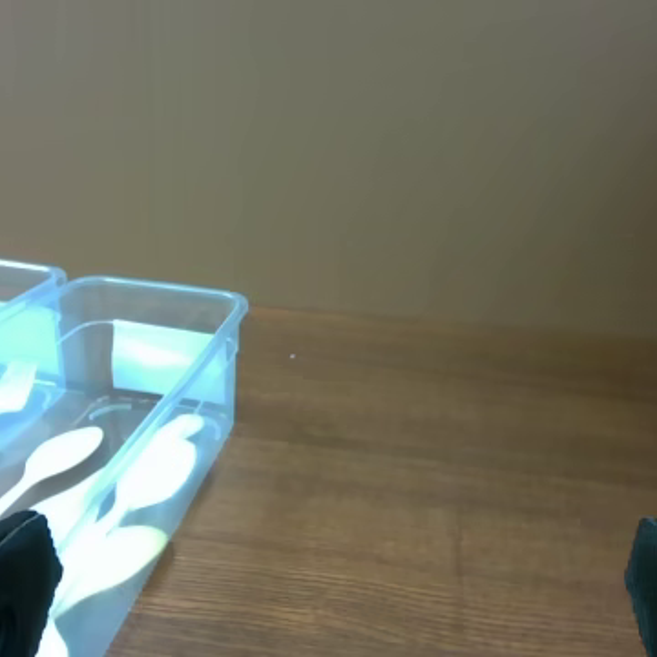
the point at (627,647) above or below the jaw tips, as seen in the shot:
below
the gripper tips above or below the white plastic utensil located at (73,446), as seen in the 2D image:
below
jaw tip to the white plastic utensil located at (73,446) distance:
35.5 cm
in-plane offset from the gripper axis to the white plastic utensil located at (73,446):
left by 18.2 cm; down by 16.7 cm
